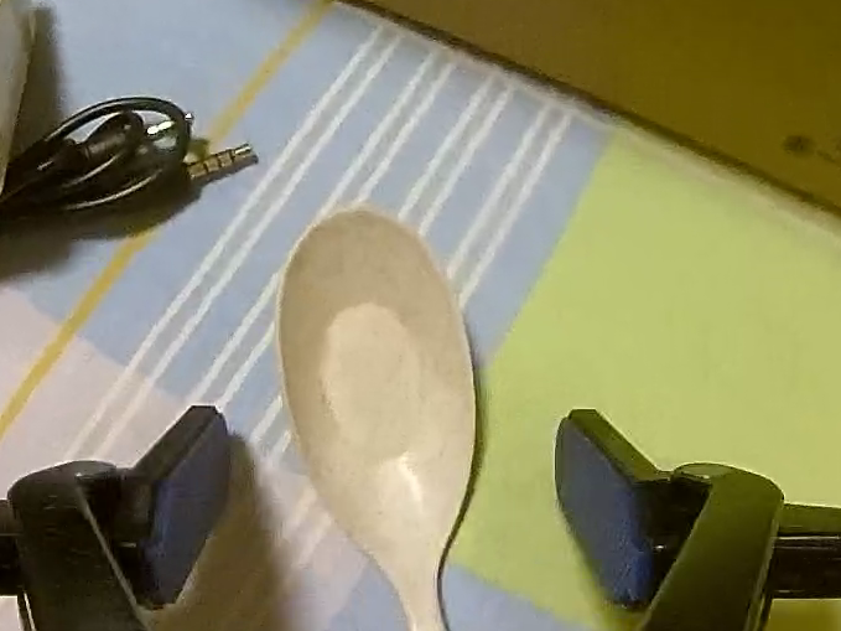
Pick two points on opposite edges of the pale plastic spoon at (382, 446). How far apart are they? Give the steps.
Actual span ≈ 3.3 cm
Edge pixels: (299, 458), (478, 434)
Apparent span = √((478 − 299)² + (458 − 434)²) = 181 px
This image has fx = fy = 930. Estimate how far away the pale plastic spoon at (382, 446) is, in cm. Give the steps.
Depth = focal length × actual span / apparent span = 930 × 3.3 / 181 = 17.0 cm
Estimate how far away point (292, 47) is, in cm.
21.3
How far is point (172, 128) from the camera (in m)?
0.194
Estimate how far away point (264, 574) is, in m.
0.159
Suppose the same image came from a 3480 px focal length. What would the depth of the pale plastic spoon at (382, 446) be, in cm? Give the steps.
Depth = focal length × actual span / apparent span = 3480 × 3.3 / 181 = 63.4 cm
